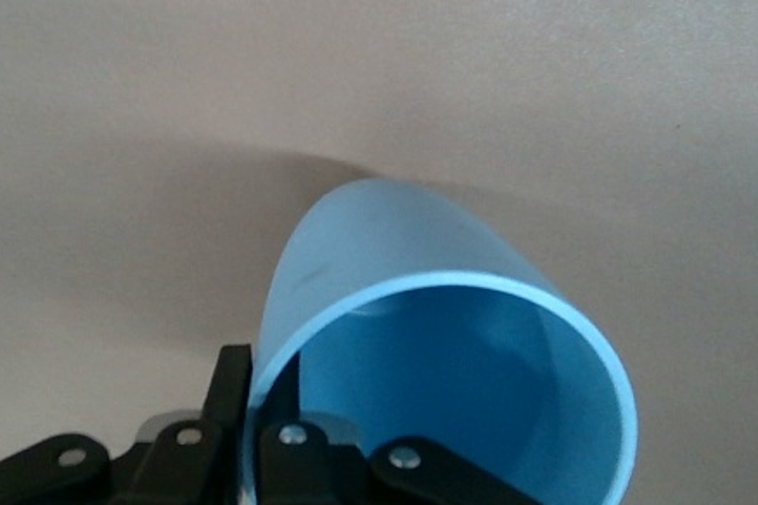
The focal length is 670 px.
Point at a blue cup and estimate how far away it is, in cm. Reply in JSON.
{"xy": [423, 329], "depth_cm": 22.8}
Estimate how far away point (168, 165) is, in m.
0.235
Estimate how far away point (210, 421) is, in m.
0.125
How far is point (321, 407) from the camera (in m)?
0.195
